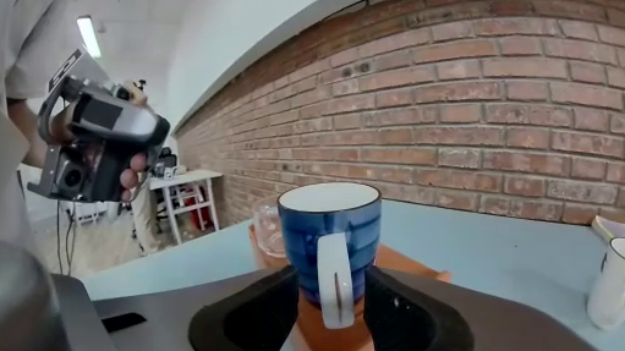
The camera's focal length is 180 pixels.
The span of the mug at (330, 221) from edge to edge is six centimetres.
The depth at the mug at (330, 221) is eleven centimetres.
